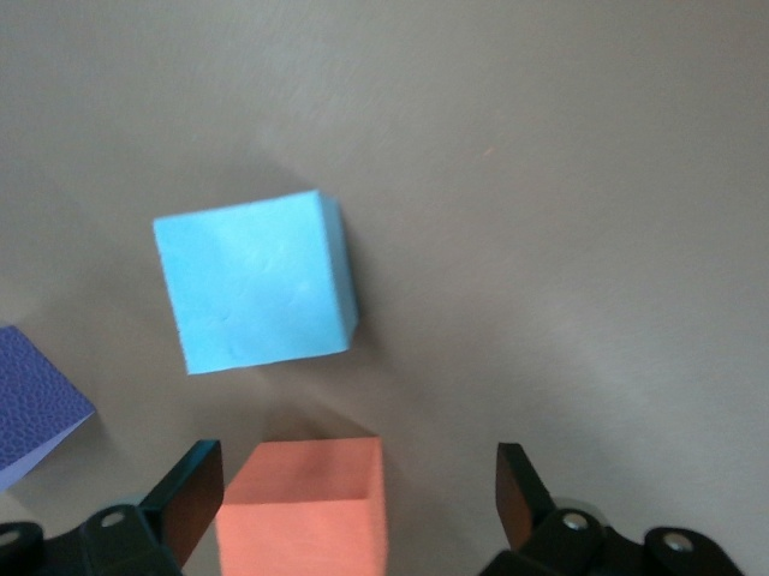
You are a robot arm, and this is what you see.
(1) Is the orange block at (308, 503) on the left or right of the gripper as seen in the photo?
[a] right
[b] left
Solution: [b] left
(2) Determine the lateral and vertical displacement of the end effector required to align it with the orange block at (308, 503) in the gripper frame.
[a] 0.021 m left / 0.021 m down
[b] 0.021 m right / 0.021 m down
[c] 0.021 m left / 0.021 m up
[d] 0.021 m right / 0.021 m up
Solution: [a] 0.021 m left / 0.021 m down
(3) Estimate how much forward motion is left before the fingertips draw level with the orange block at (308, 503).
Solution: 0.014 m.
